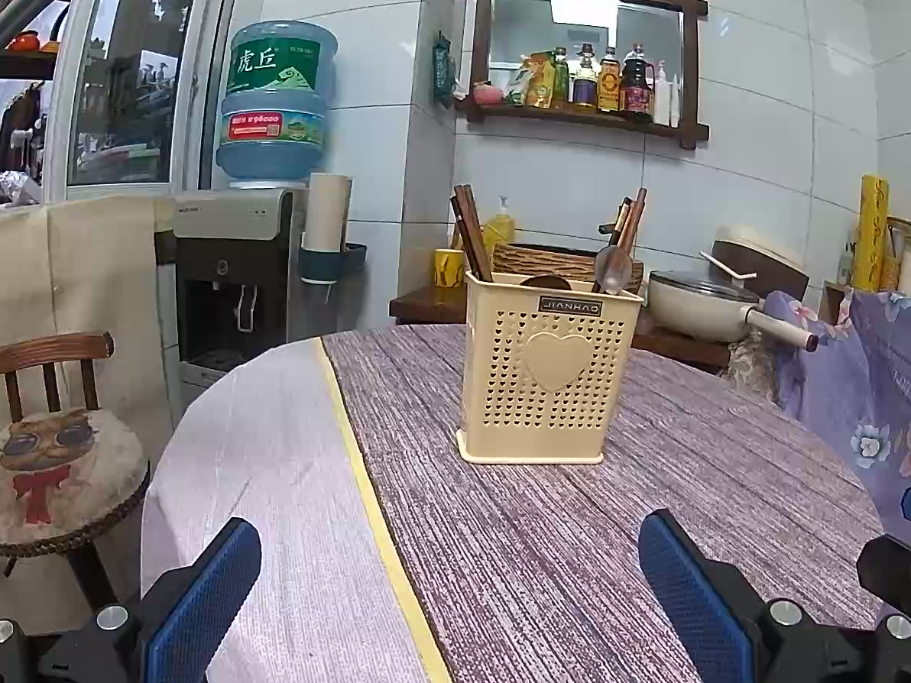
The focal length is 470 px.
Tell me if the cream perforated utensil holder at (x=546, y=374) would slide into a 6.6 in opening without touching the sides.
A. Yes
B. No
A
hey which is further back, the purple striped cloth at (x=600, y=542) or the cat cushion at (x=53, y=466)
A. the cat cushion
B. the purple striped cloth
A
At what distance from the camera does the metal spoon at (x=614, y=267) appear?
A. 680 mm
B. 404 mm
B
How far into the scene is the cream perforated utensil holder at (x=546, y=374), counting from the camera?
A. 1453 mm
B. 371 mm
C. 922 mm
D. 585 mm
B
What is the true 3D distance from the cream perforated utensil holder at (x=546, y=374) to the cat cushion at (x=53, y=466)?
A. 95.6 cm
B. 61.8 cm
B
